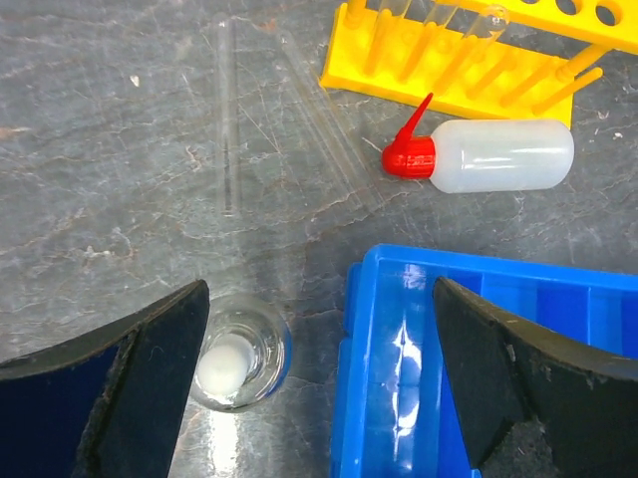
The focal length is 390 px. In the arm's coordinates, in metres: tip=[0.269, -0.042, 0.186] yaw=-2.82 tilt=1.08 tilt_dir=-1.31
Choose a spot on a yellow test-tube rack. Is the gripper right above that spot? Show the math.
Yellow test-tube rack: at (460, 72)
Spot straight below the gripper: (301, 305)
Gap right in the image ~ 0.126 m
Gap up in the image ~ 0.183 m
Image right, in the arm's axes = (cos(yaw), sin(yaw)) = (cos(-2.82), sin(-2.82)) = (-0.949, -0.316)
Image up, in the arm's axes = (-sin(yaw), cos(yaw)) = (0.316, -0.949)
Move = gap right * image right + gap up * image up = 0.126 * (-0.949, -0.316) + 0.183 * (0.316, -0.949) = (-0.062, -0.213) m
New position = tip + move = (0.269, -0.042) + (-0.062, -0.213) = (0.207, -0.255) m
Length of the move = sqrt((-0.062)**2 + (-0.213)**2) = 0.222 m
Lined up (within 0.02 m)? 0.222 >= 0.02, so no
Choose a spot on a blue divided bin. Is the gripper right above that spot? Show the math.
Blue divided bin: at (395, 425)
Spot straight below the gripper: (301, 305)
Gap right in the image ~ 0.076 m
Gap up in the image ~ -0.096 m
Image right, in the arm's axes = (cos(yaw), sin(yaw)) = (cos(-2.82), sin(-2.82)) = (-0.949, -0.316)
Image up, in the arm's axes = (-sin(yaw), cos(yaw)) = (0.316, -0.949)
Move = gap right * image right + gap up * image up = 0.076 * (-0.949, -0.316) + (-0.096) * (0.316, -0.949) = (-0.102, 0.067) m
New position = tip + move = (0.269, -0.042) + (-0.102, 0.067) = (0.167, 0.025) m
Length of the move = sqrt((-0.102)**2 + 0.067**2) = 0.122 m
Lined up (within 0.02 m)? 0.122 >= 0.02, so no
